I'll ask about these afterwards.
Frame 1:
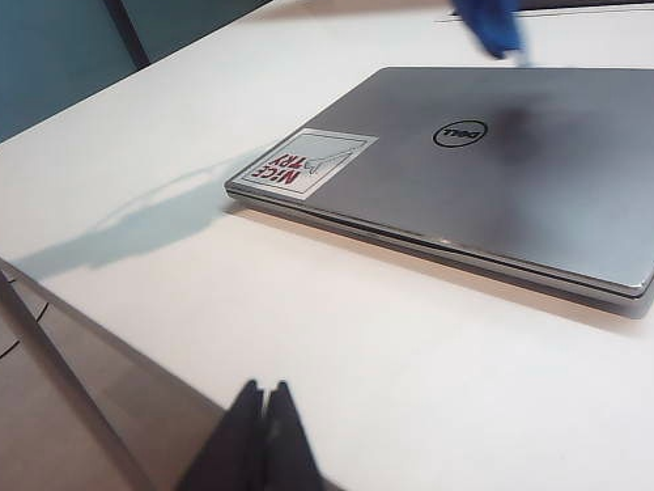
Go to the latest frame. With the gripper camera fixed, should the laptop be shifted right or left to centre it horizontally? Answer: Left
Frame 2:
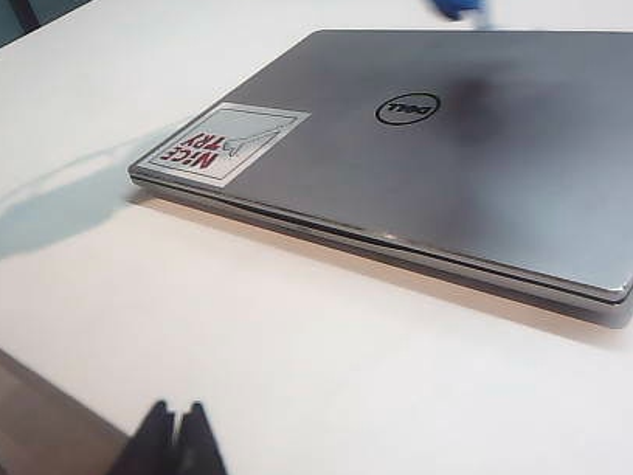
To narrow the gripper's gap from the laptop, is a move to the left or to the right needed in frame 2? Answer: Right
